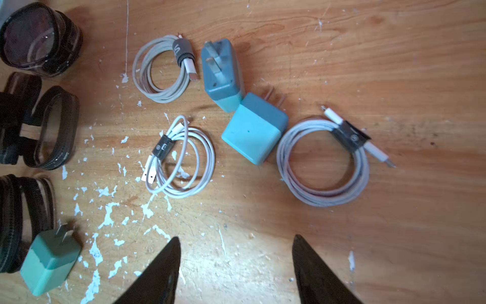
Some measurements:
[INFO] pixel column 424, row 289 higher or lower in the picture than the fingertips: lower
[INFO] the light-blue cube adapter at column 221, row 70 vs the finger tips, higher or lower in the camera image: higher
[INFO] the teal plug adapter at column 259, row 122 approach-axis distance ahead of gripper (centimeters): 6.9
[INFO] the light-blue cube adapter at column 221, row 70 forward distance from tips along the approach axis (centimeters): 8.0
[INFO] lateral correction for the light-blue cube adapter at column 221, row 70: left
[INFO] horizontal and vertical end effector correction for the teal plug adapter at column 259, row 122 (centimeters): right: 1.6; up: 4.4
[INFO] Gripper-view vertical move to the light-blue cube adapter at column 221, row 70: up
